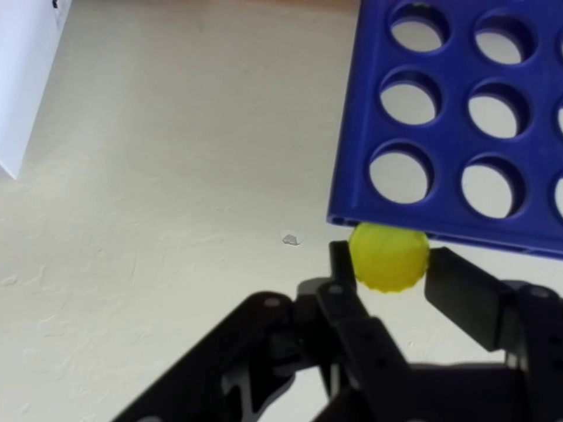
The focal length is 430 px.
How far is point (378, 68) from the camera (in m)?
0.174
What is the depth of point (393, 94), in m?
0.406
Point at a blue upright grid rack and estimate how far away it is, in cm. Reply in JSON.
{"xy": [453, 140], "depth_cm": 16.7}
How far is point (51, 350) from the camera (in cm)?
34.5
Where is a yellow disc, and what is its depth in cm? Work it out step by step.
Location: (388, 251)
Opposite edges: (350, 254), (427, 265)
Size in the image = sqrt((427 - 350)**2 + (265 - 254)**2) = 78 px
Physical size ~ 2.9 cm
Depth = focal length * physical size / size in the image = 430 * 2.9 / 78 = 16.0 cm
